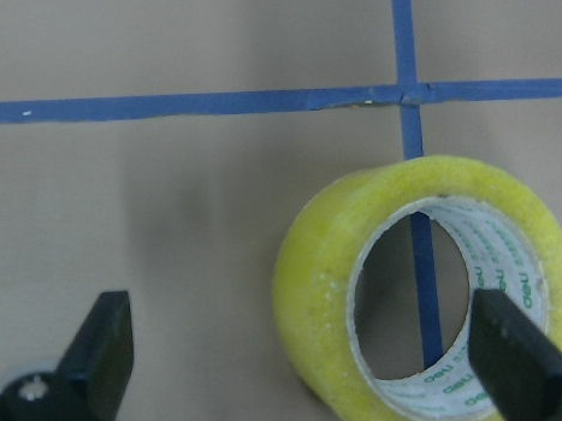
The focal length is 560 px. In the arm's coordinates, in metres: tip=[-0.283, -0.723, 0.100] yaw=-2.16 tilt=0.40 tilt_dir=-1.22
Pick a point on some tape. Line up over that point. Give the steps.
Tape: pixel (435, 413)
Where the gripper would land: (244, 282)
Offset right in the image ≈ 0.062 m
Offset up in the image ≈ -0.045 m
Image right, in the arm's axes = (cos(yaw), sin(yaw)) = (cos(-2.16), sin(-2.16)) = (-0.556, -0.831)
Image up, in the arm's axes = (-sin(yaw), cos(yaw)) = (0.831, -0.556)
Move = offset right × image right + offset up × image up = 0.062 × (-0.556, -0.831) + (-0.045) × (0.831, -0.556) = (-0.072, -0.027) m
Goal = tip + move = (-0.283, -0.723) + (-0.072, -0.027) = (-0.355, -0.750) m
Distance to move = √((-0.072)² + (-0.027)²) = 0.077 m
Lined up already (within 0.02 m)? 0.077 ≥ 0.02, so no
